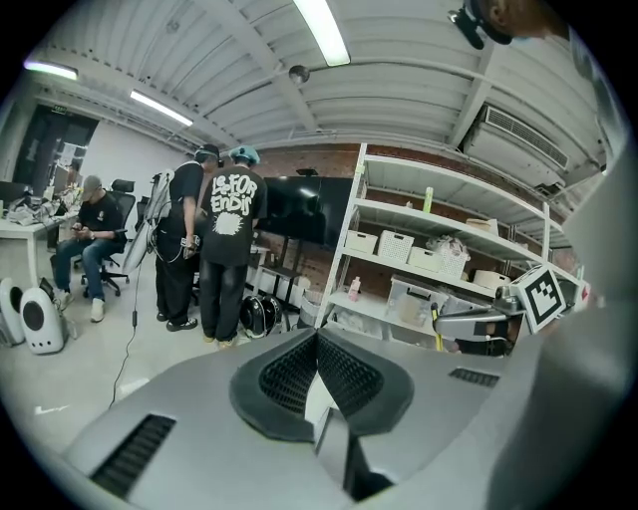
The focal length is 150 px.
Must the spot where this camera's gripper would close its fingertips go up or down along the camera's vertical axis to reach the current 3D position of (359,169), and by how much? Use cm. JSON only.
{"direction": "up", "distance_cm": 82.2}

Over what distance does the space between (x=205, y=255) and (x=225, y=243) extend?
0.638 feet

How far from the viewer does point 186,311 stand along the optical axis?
1.134m

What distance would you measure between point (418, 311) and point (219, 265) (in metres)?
1.516

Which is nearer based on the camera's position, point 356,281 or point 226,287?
point 226,287

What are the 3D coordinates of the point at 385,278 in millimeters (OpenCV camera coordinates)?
(817, 251, 1717)

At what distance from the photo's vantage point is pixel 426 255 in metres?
1.022

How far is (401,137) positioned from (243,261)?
2292 millimetres

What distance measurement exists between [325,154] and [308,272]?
5.805ft

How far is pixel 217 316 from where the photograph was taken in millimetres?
1081

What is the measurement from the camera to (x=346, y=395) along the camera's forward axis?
7.5cm

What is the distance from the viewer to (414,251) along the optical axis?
3.509 ft

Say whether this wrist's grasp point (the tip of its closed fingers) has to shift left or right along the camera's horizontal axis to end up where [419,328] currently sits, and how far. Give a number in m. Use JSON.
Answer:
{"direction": "right", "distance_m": 0.760}

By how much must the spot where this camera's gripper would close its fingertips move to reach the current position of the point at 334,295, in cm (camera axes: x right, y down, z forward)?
(14.4, 28.9, 122.6)

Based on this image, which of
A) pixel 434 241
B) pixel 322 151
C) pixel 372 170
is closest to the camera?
pixel 434 241

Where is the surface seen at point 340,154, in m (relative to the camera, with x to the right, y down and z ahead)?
(0.326, -1.479, 1.894)

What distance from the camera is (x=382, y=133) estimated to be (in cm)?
156.0

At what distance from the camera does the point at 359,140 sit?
5.714ft

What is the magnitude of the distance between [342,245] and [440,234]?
1063 millimetres

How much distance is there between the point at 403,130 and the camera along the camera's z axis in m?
1.618

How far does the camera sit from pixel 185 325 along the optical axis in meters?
1.058

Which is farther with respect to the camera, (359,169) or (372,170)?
(372,170)

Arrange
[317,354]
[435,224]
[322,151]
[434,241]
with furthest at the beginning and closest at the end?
1. [322,151]
2. [434,241]
3. [435,224]
4. [317,354]

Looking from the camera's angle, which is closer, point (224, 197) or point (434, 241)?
point (224, 197)

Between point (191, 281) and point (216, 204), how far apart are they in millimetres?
776

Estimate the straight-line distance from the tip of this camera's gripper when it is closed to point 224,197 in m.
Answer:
1.157

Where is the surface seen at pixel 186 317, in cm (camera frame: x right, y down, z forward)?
(-125.6, 57.4, 111.9)
